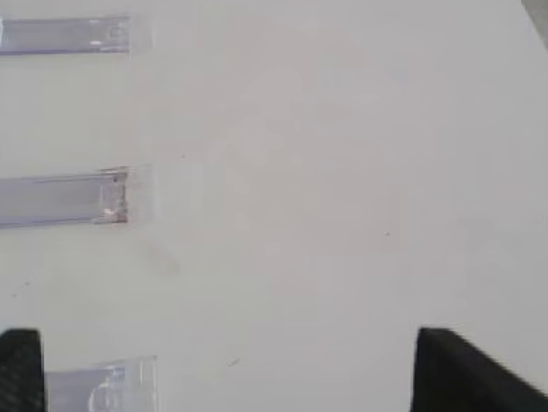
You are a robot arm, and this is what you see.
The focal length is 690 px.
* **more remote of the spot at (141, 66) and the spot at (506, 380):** spot at (141, 66)
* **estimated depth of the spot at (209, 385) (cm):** 33
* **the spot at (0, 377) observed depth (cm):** 10
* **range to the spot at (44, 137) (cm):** 42
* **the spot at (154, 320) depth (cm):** 35
